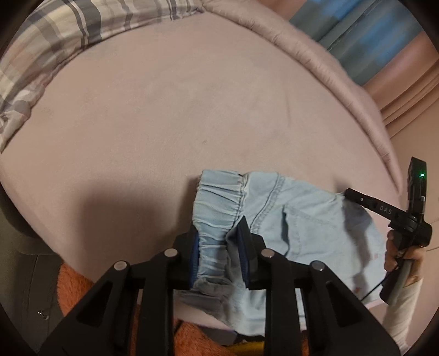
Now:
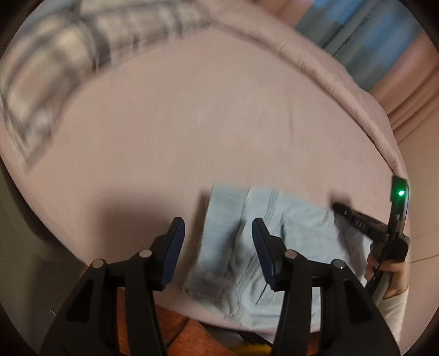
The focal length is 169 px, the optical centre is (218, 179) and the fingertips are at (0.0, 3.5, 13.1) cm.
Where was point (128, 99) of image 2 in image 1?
[116, 75]
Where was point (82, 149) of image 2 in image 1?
[64, 127]
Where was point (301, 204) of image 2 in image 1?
[307, 190]
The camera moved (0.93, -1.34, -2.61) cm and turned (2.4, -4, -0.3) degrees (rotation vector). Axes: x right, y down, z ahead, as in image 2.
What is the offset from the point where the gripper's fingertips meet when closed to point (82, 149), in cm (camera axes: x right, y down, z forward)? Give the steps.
Match in image 1: (64, 127)
Lens distortion: too large to triangulate
Depth by eye ≈ 17.1 cm
Right of the camera ≈ -18.4 cm
Down from the camera ≈ -4.2 cm
From the fingertips = (right, down, depth) - fingertips = (-18.4, -4.2, 17.1) - (0.0, 3.5, 13.1) = (-18.4, -7.7, 4.0) cm
Between the fingers? no
